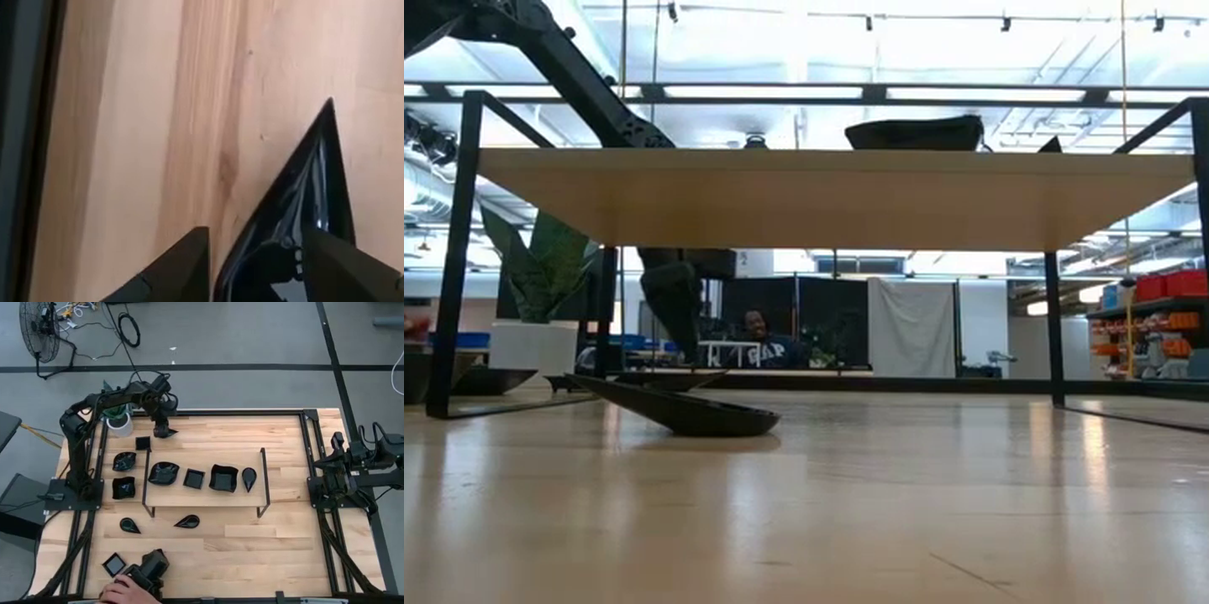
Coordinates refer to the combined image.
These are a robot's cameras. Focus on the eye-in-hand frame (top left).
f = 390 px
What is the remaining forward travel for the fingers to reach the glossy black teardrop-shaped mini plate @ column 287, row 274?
Roughly 0.5 inches
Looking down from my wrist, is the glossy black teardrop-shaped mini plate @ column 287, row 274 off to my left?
No
